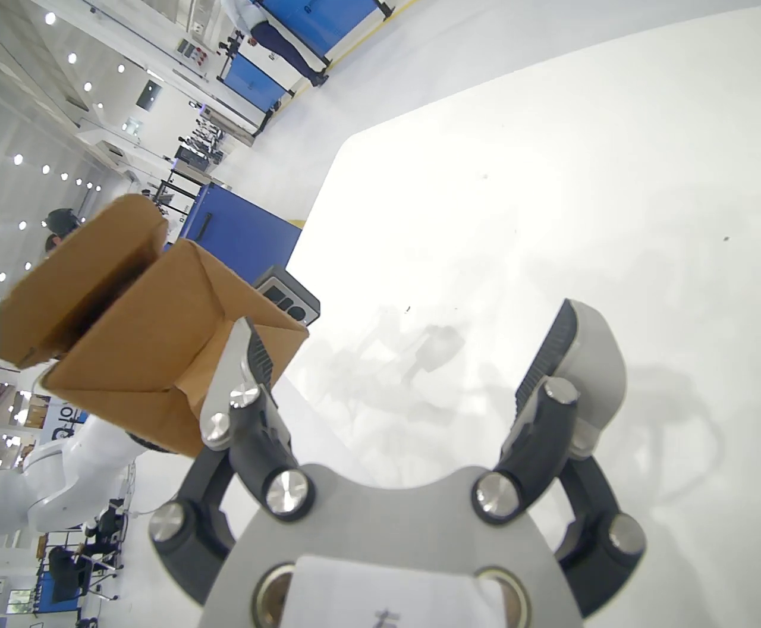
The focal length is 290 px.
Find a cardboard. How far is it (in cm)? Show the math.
Pixel: (144, 360)
Endpoints: (89, 412), (204, 250)
Apparent span = sqrt((204 - 89)^2 + (412 - 250)^2) = 199 px
True span: about 8.0 cm
Distance from the camera = focal length * true span / apparent span = 290 * 8.0 / 199 = 11.7 cm
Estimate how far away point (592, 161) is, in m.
0.290
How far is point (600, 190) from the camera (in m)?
0.275
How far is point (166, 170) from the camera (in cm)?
490.5
